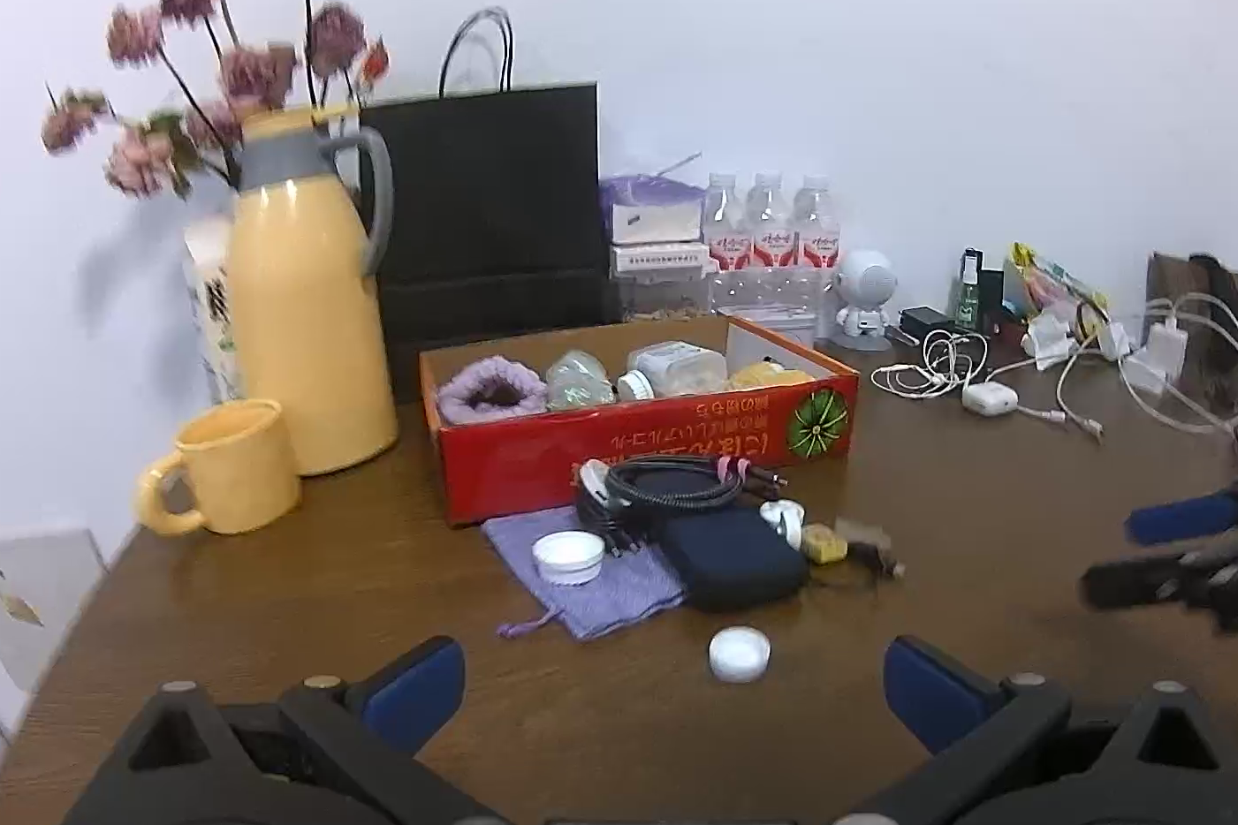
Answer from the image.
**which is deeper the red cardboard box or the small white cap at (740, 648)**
red cardboard box

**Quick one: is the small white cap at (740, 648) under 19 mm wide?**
no

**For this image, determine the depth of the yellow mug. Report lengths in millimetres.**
401

